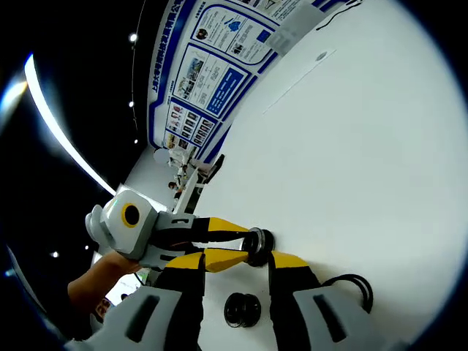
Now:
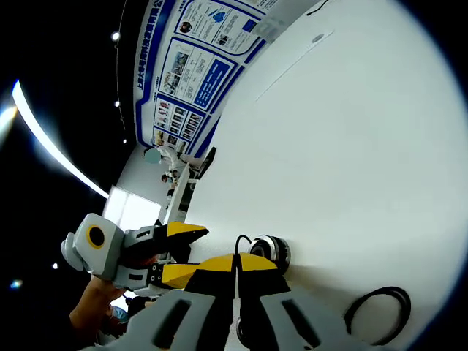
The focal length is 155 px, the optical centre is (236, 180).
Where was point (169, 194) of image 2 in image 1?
[176, 196]
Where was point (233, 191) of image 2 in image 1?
[236, 194]
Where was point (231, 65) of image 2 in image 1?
[244, 74]
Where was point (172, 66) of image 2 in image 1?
[187, 71]
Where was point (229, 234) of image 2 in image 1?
hidden
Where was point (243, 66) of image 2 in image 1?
[256, 76]
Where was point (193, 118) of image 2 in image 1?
[205, 124]
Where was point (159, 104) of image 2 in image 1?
[173, 108]
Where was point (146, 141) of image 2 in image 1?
[157, 143]
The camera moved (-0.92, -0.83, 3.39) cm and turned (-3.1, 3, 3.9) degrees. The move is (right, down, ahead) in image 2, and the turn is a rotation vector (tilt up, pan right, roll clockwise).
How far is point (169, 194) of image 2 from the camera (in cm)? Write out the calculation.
Match in image 1: (176, 196)
Lens distortion: too large to triangulate
Depth ≈ 293.7 cm
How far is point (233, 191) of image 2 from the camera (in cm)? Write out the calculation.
Match in image 1: (236, 194)
Lens distortion: small
Corrected for the turn = (236, 194) rotated by (3.1, -3, -3.9) degrees = (229, 186)
Shift in y = 186 - 191 = -5 px, too small to triangulate
Depth ≈ 28.5 cm
